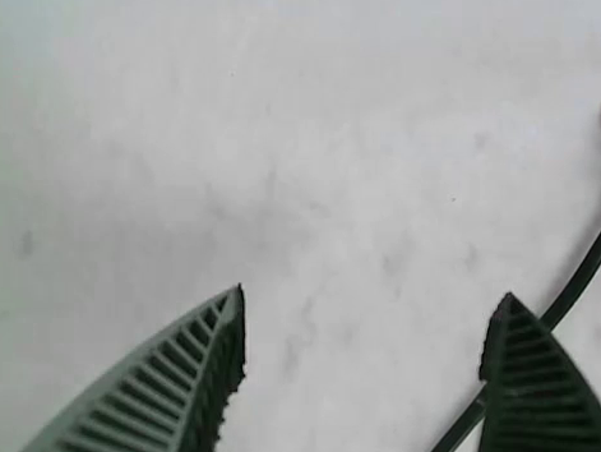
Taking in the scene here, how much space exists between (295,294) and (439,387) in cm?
5.7

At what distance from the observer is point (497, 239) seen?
21.0 cm

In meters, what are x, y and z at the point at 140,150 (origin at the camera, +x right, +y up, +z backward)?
(-0.060, 0.029, -0.215)

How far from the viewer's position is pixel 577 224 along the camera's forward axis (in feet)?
0.698

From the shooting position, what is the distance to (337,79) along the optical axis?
8.86 inches

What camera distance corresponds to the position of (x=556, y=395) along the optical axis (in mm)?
95

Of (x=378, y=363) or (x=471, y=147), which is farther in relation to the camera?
(x=471, y=147)

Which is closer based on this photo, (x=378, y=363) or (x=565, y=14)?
(x=378, y=363)

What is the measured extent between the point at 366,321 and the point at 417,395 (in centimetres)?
2.9

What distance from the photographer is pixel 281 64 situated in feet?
0.742

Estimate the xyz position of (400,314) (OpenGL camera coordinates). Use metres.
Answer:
(0.034, -0.031, -0.203)

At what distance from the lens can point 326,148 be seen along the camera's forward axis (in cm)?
21.7

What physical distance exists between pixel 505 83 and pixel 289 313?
4.83 inches

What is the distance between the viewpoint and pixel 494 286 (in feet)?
0.676

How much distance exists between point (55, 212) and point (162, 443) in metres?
0.146

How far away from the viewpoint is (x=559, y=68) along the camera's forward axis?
0.229 metres
